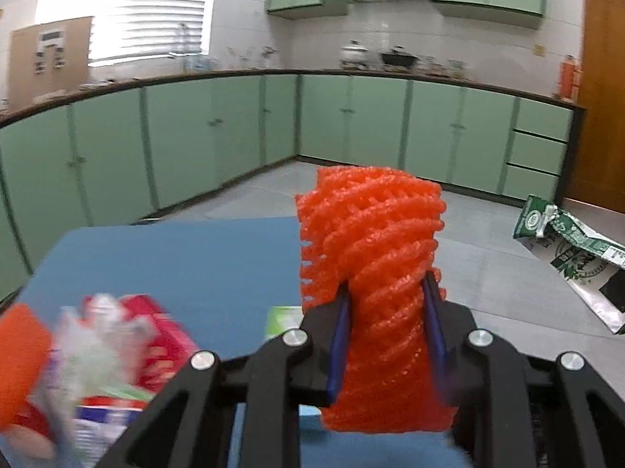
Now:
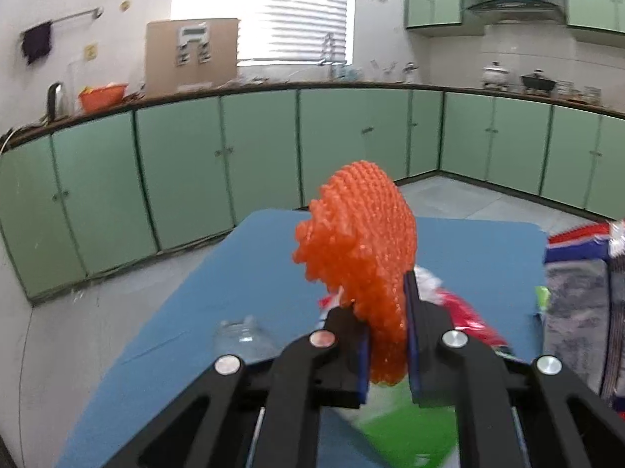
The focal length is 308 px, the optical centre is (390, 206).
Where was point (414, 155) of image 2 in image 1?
[269, 142]
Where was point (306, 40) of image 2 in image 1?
[162, 32]
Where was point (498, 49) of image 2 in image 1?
[362, 28]
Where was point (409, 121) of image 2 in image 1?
[262, 108]
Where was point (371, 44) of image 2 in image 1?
[229, 30]
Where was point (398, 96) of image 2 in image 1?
[250, 83]
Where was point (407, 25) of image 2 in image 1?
[268, 9]
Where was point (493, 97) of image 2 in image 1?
[349, 76]
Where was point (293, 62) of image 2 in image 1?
[147, 57]
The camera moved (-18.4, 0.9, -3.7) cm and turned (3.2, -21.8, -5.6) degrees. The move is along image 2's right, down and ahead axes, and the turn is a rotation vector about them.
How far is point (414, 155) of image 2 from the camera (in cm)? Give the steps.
In image 1: (269, 142)
Lens distortion: too large to triangulate
Depth ≈ 244.2 cm
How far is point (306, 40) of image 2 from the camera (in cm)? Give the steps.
In image 1: (162, 32)
Lens distortion: too large to triangulate
Depth ≈ 200.5 cm
